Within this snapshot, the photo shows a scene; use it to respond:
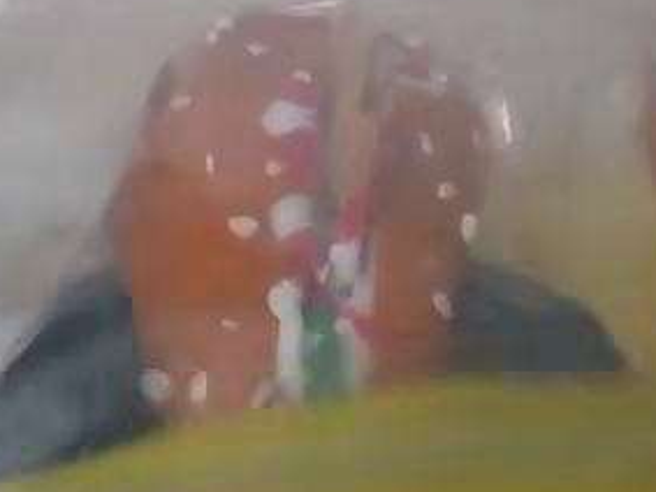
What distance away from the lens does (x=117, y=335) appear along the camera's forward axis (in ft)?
0.196

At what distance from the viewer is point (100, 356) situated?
0.195 feet

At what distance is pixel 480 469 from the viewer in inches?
2.38

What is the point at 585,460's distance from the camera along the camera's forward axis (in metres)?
0.062

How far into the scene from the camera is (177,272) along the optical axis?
2.35 inches

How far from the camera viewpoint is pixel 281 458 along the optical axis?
5.9 centimetres

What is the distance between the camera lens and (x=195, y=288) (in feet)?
0.195
